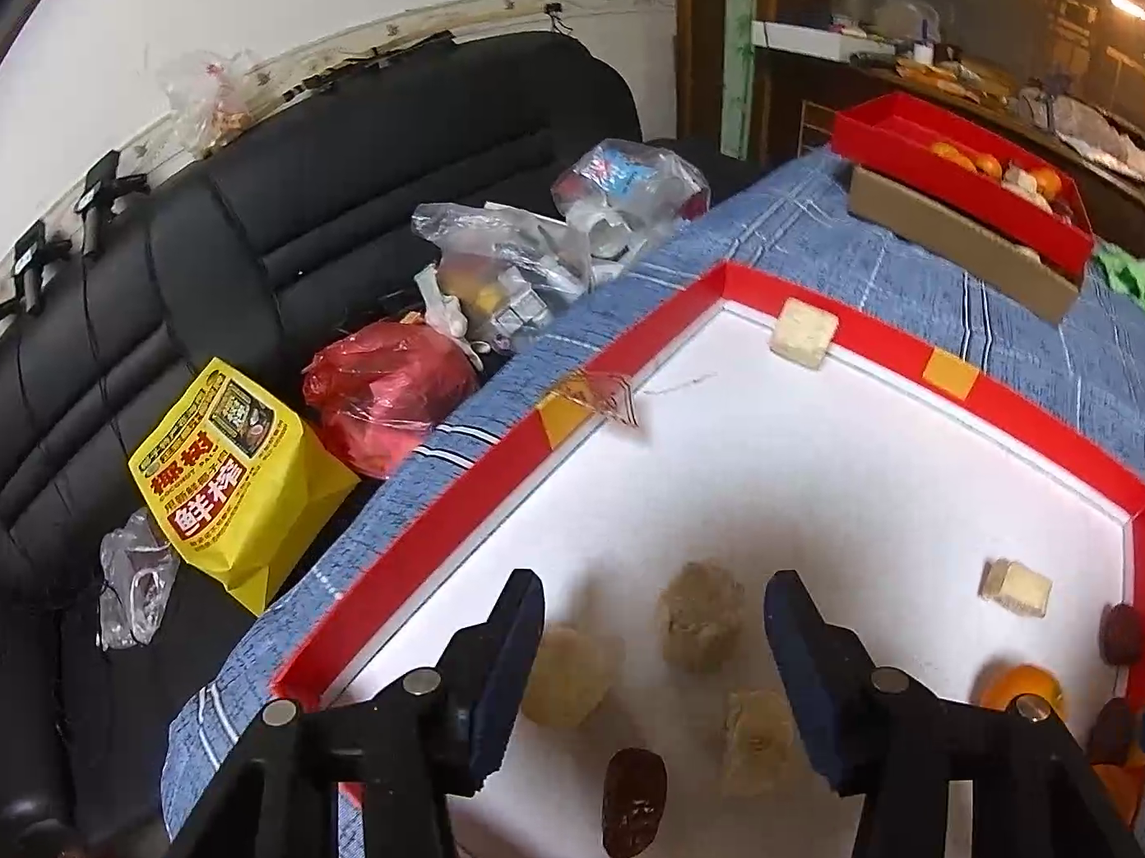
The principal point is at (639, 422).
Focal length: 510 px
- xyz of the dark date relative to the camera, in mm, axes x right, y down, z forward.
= (-3, 86, 104)
